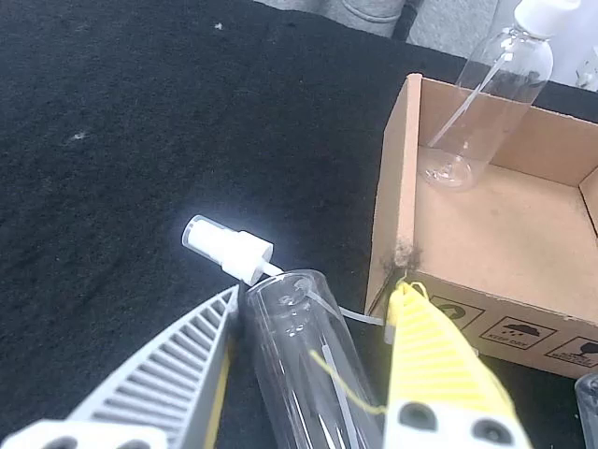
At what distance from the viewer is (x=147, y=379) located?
8.9cm

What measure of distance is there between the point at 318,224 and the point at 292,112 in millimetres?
106

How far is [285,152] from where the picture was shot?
0.290 meters

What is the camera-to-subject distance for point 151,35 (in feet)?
1.167

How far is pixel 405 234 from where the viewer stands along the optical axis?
188 millimetres

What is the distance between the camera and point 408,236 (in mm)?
187

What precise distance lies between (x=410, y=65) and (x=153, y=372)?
0.365m

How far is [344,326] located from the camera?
171 millimetres

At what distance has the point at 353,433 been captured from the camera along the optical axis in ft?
0.472

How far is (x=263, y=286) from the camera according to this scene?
0.596ft

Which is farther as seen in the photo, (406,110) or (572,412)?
(406,110)

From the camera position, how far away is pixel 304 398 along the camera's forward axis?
0.505ft

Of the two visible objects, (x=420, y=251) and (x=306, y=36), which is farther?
(x=306, y=36)

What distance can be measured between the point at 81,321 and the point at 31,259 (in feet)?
0.151

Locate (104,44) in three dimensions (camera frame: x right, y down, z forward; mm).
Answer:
(-146, -139, 338)

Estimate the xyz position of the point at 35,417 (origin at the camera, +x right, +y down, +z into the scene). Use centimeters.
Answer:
(-10.4, 8.1, 17.4)

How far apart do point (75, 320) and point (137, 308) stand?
28mm

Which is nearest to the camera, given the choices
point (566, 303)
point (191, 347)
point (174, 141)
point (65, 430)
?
point (65, 430)

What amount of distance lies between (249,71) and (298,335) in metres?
0.245

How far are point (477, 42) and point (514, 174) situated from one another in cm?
29.3

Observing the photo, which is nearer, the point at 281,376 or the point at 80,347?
the point at 281,376

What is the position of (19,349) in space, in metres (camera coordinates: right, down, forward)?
(-0.120, 0.058, 0.189)

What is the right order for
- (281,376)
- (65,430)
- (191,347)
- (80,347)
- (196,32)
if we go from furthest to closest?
1. (196,32)
2. (80,347)
3. (281,376)
4. (191,347)
5. (65,430)
